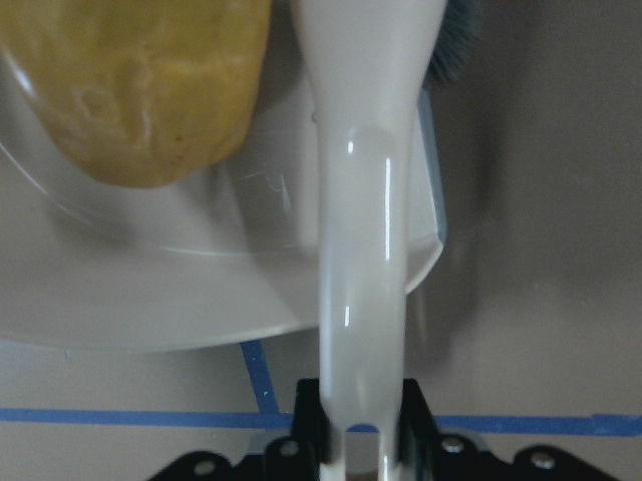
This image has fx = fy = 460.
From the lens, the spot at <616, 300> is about 161 millimeters away.
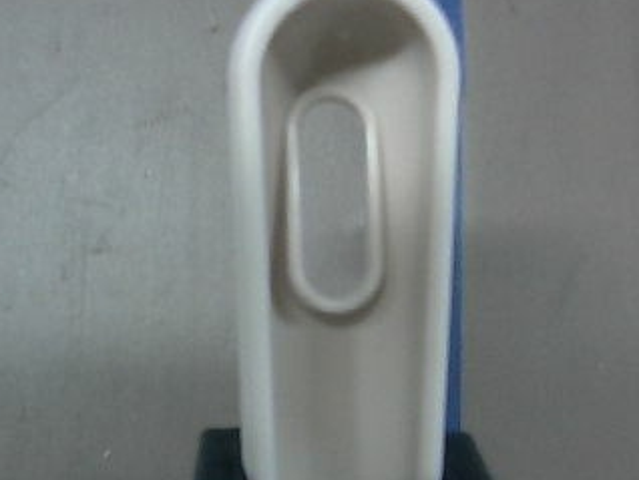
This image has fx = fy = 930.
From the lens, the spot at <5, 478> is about 229 millimeters away.
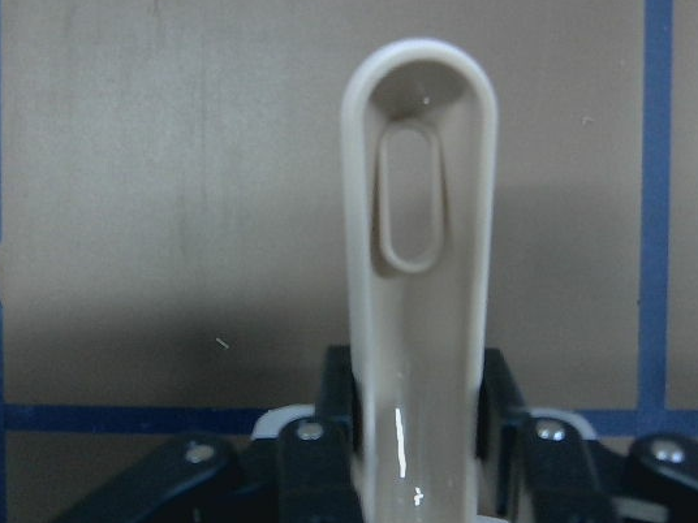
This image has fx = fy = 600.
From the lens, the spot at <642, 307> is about 212 millimeters away.
